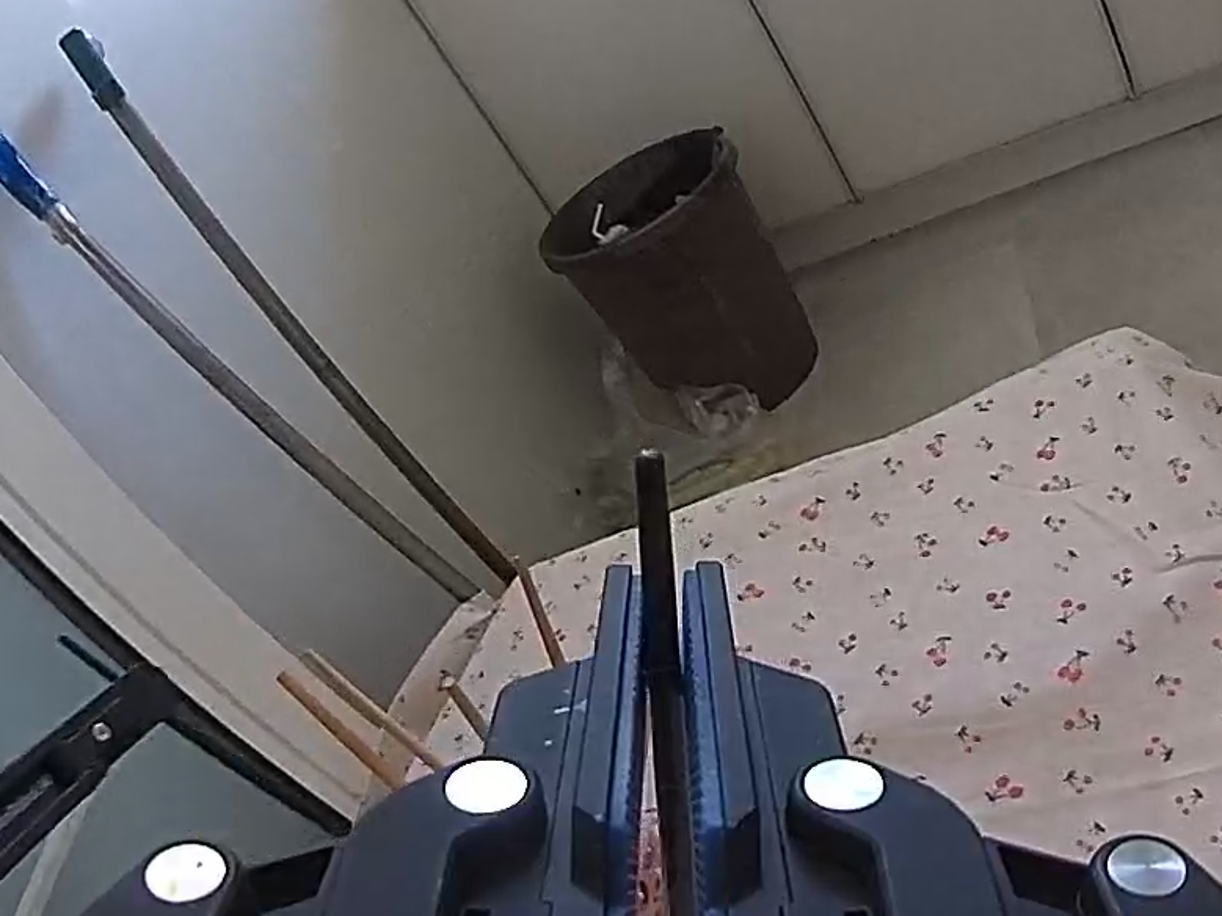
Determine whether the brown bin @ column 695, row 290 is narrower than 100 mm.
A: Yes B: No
B
